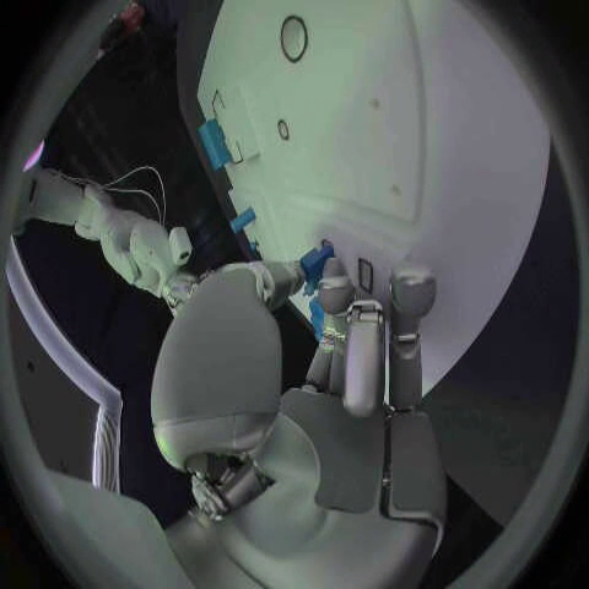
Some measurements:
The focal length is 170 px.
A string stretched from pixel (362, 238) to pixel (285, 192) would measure 9 centimetres.
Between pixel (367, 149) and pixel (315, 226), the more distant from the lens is pixel (315, 226).
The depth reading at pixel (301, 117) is 8 centimetres.
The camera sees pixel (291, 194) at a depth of 14 centimetres.
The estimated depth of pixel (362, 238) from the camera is 11 centimetres.
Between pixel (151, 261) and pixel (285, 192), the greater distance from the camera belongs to pixel (151, 261).
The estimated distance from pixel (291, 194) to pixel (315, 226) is 3 centimetres.
